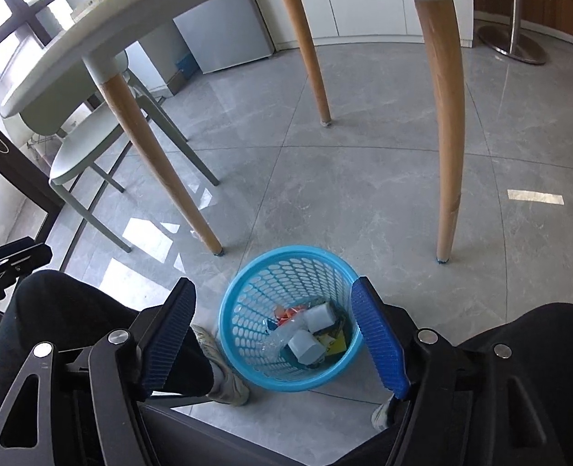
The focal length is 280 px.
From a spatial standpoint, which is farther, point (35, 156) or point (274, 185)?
point (35, 156)

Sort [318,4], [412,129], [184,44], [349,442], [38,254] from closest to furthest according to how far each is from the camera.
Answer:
[38,254] → [349,442] → [412,129] → [318,4] → [184,44]

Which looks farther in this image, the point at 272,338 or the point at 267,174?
the point at 267,174

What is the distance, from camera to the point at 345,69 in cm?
119.1

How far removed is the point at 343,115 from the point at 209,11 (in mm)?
991

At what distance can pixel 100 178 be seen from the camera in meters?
1.34

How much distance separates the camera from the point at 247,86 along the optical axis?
52.69 inches

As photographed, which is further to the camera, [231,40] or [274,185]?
[231,40]

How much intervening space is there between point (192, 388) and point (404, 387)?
22.48 inches

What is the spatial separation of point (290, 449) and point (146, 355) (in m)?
0.69

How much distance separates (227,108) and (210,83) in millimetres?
397

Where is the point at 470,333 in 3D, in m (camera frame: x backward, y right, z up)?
(-0.555, 0.451, -0.255)

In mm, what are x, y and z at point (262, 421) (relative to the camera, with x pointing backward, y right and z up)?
(-600, -53, -482)

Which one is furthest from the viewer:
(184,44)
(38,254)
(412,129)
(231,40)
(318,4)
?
(184,44)

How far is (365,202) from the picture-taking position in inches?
32.30

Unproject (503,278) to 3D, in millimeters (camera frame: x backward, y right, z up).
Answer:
(-580, 577, -132)

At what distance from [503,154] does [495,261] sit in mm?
409

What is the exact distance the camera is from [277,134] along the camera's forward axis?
1.08m

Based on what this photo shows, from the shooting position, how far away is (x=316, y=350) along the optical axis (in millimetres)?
584

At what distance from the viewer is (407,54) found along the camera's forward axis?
44.53 inches

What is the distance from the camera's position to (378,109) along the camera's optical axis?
3.258 feet

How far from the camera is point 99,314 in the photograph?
13.40 inches

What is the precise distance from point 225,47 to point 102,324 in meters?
1.60
